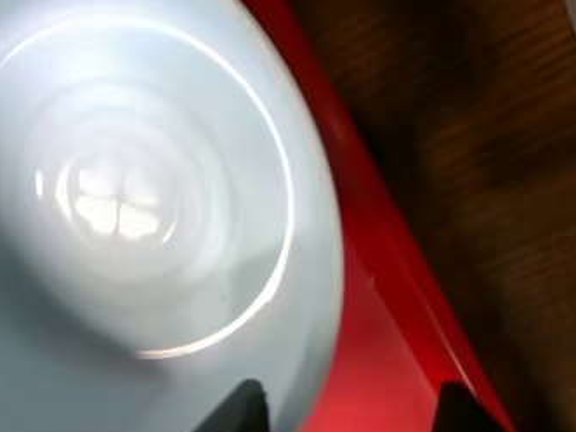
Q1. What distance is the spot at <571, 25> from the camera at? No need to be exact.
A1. 11 cm

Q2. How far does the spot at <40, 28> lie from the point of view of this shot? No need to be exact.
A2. 13 cm

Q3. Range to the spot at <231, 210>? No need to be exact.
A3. 13 cm

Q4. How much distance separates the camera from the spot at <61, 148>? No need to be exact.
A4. 14 cm

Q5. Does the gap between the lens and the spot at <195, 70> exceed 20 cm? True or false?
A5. false

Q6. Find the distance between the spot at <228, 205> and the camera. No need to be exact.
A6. 13 cm

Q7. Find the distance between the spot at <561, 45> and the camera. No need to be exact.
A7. 12 cm

